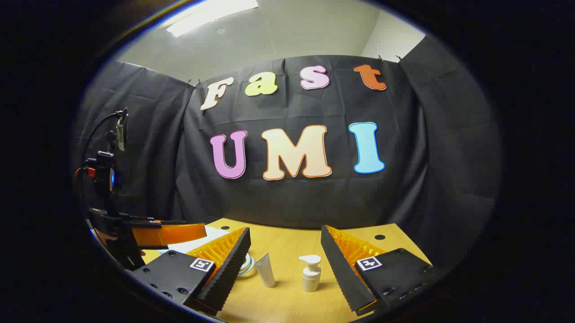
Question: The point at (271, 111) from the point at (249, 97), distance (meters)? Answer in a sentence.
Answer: The distance separating the point at (271, 111) and the point at (249, 97) is roughly 0.24 meters.

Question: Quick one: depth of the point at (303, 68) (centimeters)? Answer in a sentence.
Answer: The depth of the point at (303, 68) is 86 centimeters.

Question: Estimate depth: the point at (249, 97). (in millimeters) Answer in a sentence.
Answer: The camera is separated from the point at (249, 97) by 891 millimeters.

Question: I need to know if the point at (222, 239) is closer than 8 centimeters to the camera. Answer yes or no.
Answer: No

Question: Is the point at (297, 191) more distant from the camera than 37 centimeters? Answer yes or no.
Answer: Yes

